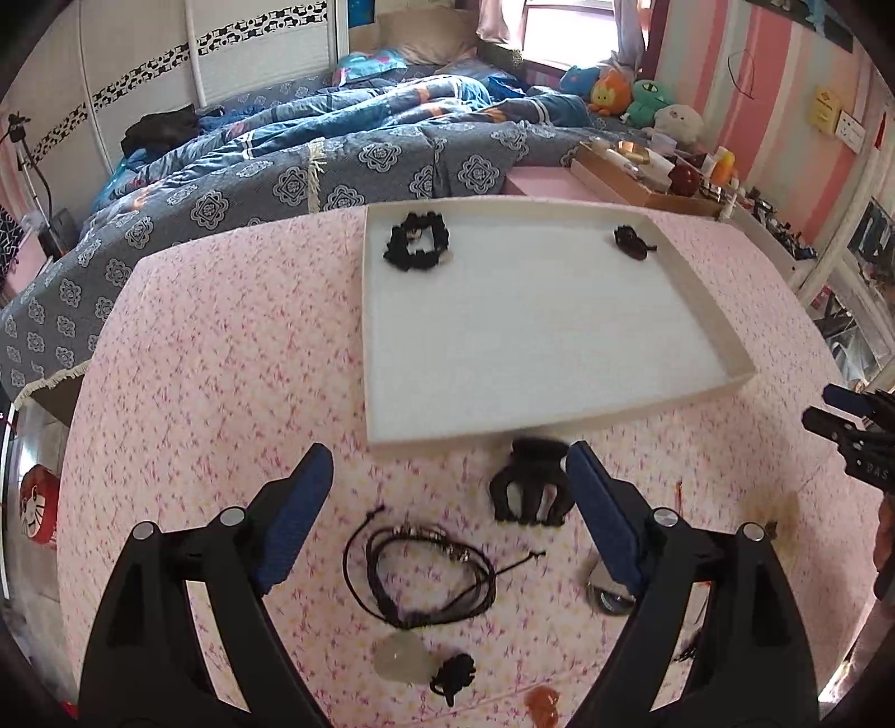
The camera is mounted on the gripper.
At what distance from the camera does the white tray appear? roughly 267 millimetres
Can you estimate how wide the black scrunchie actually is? roughly 55 millimetres
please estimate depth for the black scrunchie roughly 289 millimetres
